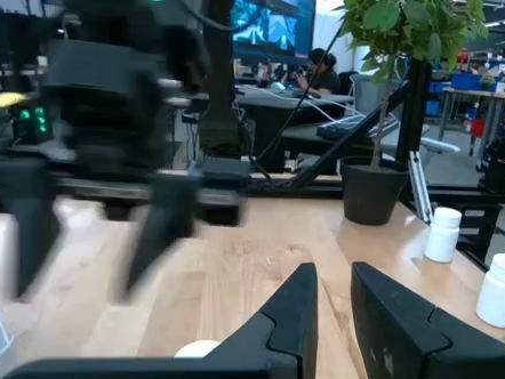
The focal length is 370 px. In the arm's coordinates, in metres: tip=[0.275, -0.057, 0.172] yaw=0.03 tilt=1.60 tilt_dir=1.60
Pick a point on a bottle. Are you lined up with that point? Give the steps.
Bottle: pixel (503, 291)
Where the gripper would land if lowered straight down: below the image
Offset right in the image ≈ 0.216 m
Offset up in the image ≈ 0.240 m
Image right, in the arm's axes = (cos(yaw), sin(yaw)) = (cos(0.03), sin(0.03)) = (1.000, 0.030)
Image up, in the arm's axes = (-sin(yaw), cos(yaw)) = (-0.030, 1.000)
Move = offset right × image right + offset up × image up = 0.216 × (1.000, 0.030) + 0.240 × (-0.030, 1.000) = (0.209, 0.246) m
New position = tip + move = (0.275, -0.057) + (0.209, 0.246) = (0.484, 0.189) m
Distance to move = √(0.209² + 0.246²) = 0.323 m
Lined up (within 0.02 m)? 0.323 ≥ 0.02, so no
